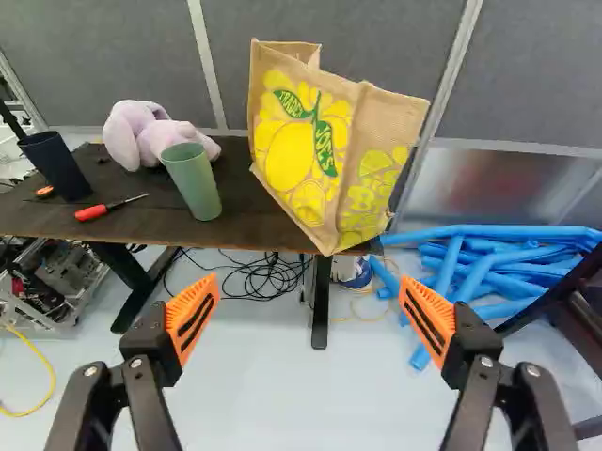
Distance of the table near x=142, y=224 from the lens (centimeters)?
It's about 54.7 cm away.
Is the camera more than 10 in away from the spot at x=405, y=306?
no
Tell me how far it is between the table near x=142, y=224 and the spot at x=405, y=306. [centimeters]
~61.8 cm
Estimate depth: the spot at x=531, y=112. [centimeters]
About 80.0 cm from the camera.
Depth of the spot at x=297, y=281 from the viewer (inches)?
Depth: 44.9 in.
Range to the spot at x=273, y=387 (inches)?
Approximately 32.6 in.
